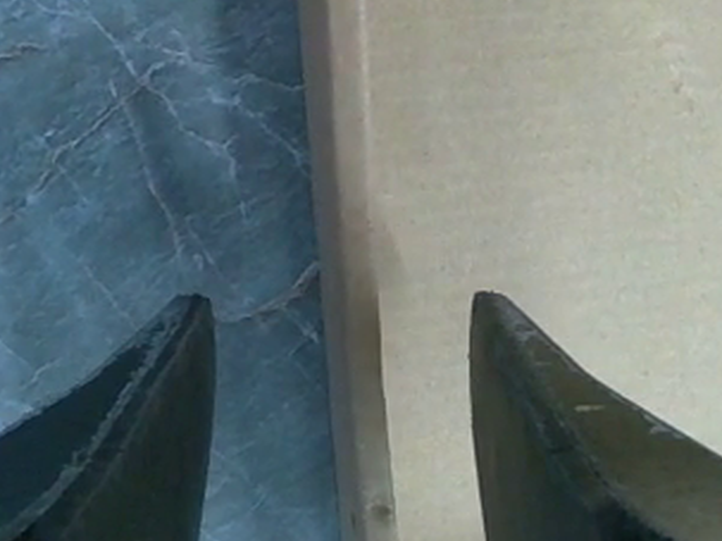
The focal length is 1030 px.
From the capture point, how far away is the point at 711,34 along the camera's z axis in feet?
0.571

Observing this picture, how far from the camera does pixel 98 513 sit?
80 mm

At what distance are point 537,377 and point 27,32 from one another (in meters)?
0.089

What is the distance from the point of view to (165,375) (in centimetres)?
11.2

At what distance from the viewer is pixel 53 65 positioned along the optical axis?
149 mm

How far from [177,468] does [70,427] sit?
0.055 feet

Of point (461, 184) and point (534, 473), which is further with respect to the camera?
point (461, 184)

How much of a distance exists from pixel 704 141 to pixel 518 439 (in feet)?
0.319

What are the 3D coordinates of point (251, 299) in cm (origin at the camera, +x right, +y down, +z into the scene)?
(-1.8, 0.4, 16.6)

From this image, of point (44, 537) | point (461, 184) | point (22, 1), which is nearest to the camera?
point (44, 537)

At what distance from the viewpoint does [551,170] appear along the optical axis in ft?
0.565

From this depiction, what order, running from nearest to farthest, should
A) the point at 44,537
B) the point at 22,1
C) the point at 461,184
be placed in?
the point at 44,537 → the point at 22,1 → the point at 461,184

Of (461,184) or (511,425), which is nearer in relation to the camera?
(511,425)

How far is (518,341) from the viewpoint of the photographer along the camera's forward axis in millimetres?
123

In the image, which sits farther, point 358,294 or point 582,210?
point 582,210

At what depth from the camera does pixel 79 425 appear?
98 millimetres

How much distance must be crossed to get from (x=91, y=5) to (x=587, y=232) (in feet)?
0.293

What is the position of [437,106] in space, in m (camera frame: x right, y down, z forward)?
(0.012, -0.027, 0.164)

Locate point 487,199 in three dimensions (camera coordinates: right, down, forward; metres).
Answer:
(0.021, -0.012, 0.171)

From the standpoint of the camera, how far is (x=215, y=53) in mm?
154

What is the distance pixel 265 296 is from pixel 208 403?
0.038 meters

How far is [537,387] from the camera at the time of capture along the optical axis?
10.7 cm
